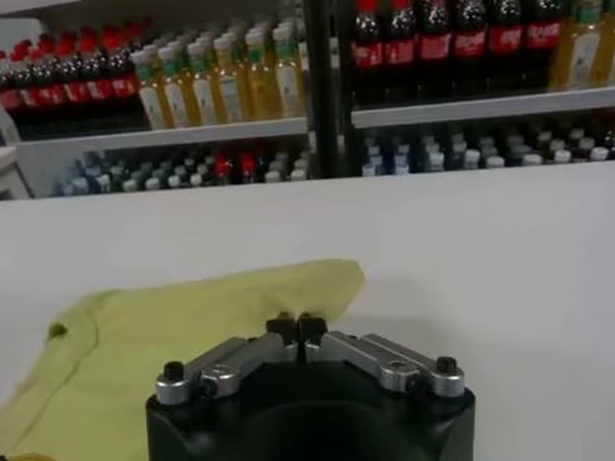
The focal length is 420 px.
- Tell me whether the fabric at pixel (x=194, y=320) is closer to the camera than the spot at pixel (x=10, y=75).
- yep
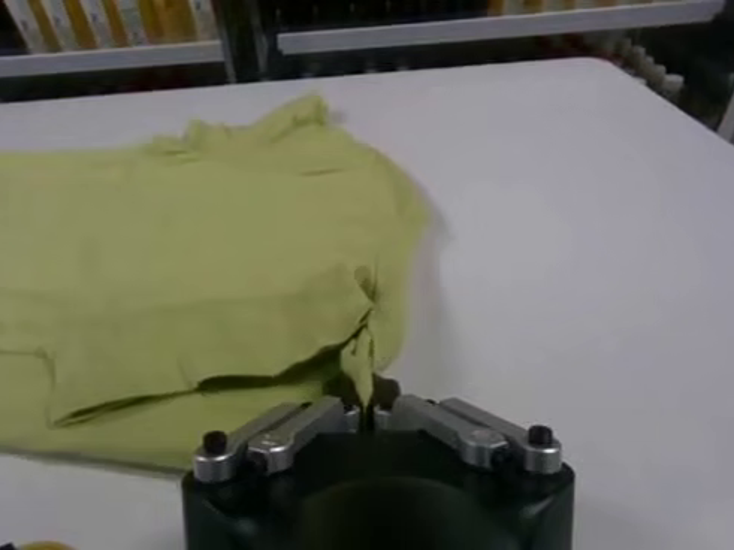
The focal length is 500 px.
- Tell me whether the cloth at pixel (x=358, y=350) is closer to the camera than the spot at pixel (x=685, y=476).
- nope
